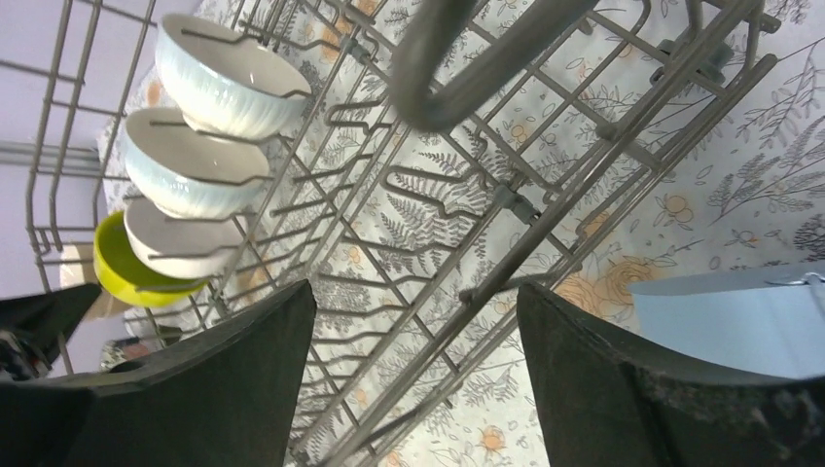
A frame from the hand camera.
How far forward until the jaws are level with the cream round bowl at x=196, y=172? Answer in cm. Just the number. 17.0
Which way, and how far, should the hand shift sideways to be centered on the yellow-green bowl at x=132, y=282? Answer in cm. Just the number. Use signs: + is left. 25.9
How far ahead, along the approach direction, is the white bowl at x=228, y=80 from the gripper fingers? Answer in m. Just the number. 0.187
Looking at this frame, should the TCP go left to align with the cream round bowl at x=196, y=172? yep
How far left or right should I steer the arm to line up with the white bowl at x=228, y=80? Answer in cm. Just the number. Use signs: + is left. 13.0
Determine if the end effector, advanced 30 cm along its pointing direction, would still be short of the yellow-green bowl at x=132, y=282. nope
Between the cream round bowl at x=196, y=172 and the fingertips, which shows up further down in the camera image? the fingertips
